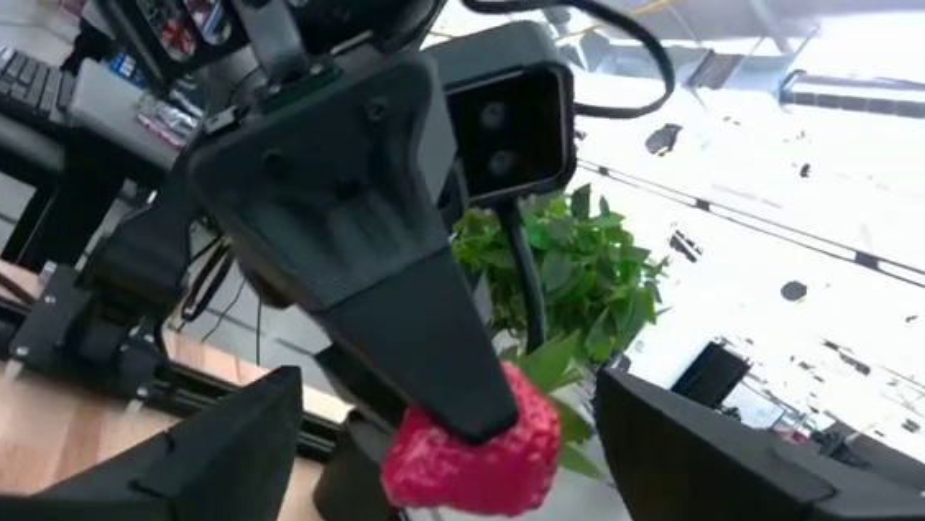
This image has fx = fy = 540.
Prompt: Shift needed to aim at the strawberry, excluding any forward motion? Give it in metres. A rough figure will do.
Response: 0.01 metres right and 0.01 metres down should do it.

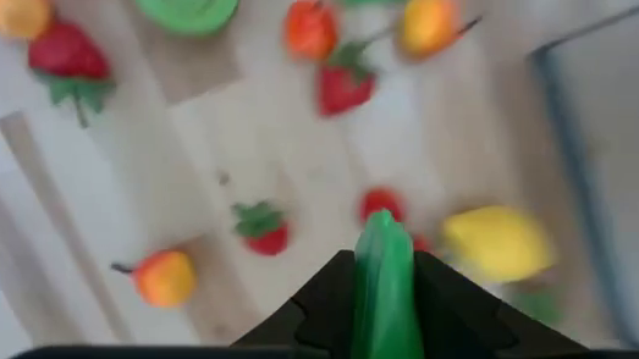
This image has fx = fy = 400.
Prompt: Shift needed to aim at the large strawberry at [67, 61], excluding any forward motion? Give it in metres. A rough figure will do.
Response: 0.14 metres left and 0.05 metres up should do it.

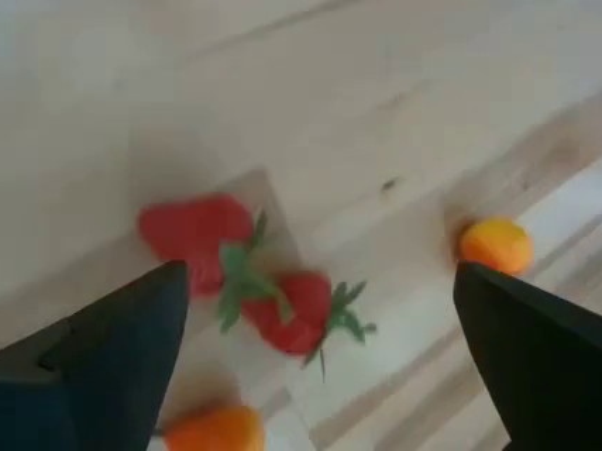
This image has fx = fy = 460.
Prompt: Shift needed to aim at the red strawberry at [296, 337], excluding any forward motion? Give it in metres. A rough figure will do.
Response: 0.01 metres left and 0.04 metres down should do it.

